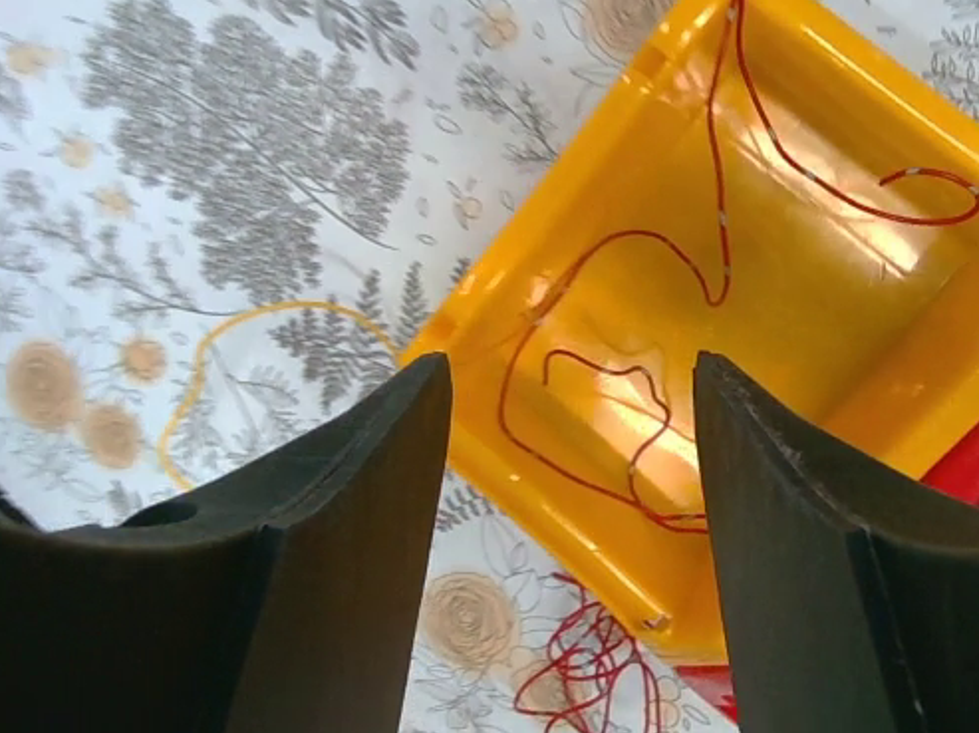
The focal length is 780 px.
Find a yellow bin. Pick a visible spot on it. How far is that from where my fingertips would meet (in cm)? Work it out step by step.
Where the fingertips would meet: at (571, 371), depth ≈ 14.9 cm
Yellow bin: at (888, 330), depth ≈ 25.5 cm
Forward = object depth - fingertip depth = 25.5 - 14.9 = 10.6 cm
Right of the fingertips ≈ 10.3 cm
Down from the fingertips ≈ 0.0 cm
Total distance = sqrt(forward^2 + right^2 + down^2) = sqrt(10.6^2 + 10.3^2 + 0.0^2) = 14.8 cm
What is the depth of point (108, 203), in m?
0.327
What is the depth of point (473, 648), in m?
0.302
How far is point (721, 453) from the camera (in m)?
0.121
